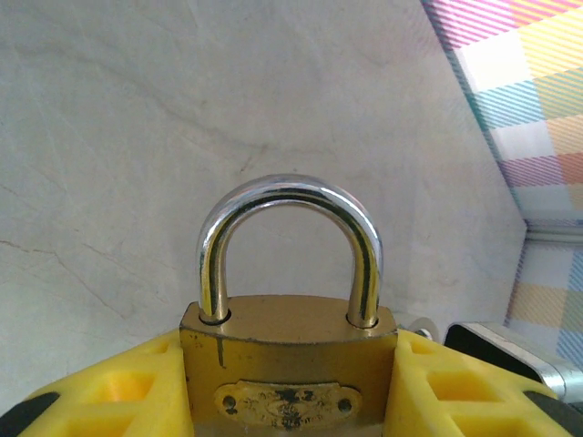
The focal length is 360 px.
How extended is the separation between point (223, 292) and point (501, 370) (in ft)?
0.196

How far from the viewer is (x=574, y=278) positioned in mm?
739

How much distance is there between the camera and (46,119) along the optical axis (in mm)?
202

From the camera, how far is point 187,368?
77 mm

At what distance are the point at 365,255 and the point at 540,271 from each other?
900mm

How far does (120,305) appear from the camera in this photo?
0.761 feet

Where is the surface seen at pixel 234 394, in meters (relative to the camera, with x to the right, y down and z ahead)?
(-0.011, 0.038, 0.077)

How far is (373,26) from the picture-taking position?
39.7 cm

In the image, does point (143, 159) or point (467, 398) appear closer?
point (467, 398)

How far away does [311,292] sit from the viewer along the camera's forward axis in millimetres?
347

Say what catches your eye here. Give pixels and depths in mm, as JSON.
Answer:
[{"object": "padlock", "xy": [287, 338], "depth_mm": 76}, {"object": "table", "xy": [119, 137], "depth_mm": 228}, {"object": "shackle", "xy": [290, 195], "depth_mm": 75}]

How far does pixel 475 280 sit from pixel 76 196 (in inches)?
23.96

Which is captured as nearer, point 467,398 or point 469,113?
point 467,398

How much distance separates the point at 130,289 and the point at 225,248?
0.603 ft

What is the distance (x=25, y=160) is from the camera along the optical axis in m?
0.197

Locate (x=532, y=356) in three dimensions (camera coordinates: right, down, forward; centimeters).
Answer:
(8.6, 4.8, 12.3)

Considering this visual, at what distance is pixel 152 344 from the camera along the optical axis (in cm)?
8.2

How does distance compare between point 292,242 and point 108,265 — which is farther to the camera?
point 292,242
